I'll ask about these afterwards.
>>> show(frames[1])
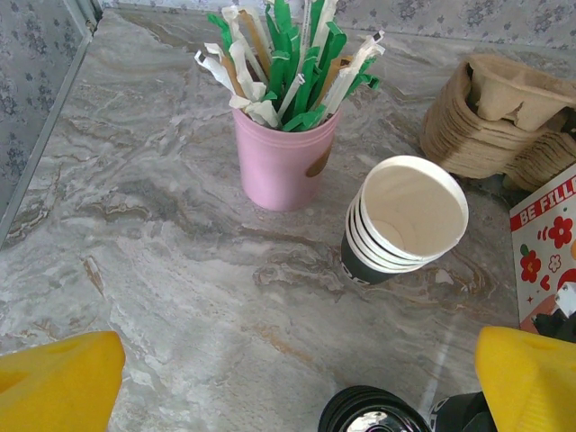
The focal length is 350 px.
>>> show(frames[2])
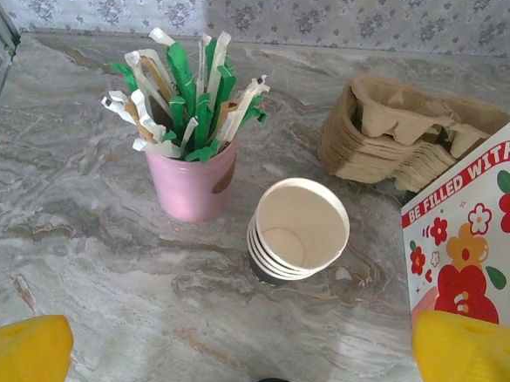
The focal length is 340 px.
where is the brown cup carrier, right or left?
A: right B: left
A
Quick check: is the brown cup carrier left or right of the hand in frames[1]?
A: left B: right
B
